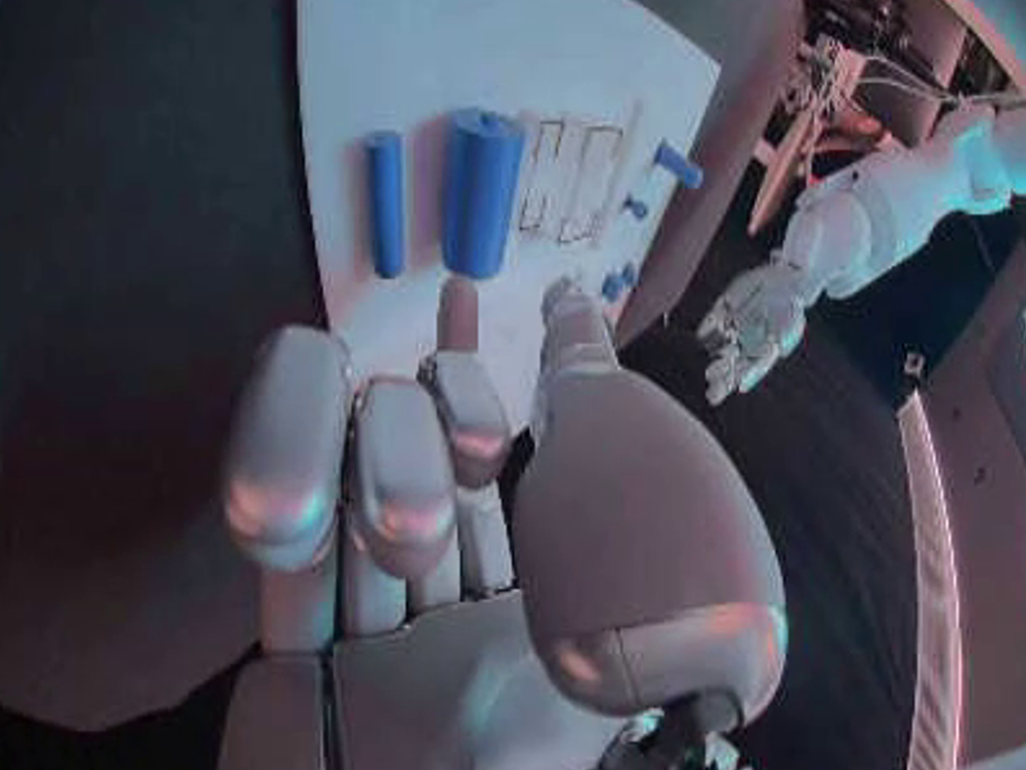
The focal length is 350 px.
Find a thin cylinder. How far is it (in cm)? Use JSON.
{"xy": [386, 202], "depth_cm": 12.0}
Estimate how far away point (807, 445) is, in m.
1.122
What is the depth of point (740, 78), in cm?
31.2
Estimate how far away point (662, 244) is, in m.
0.443
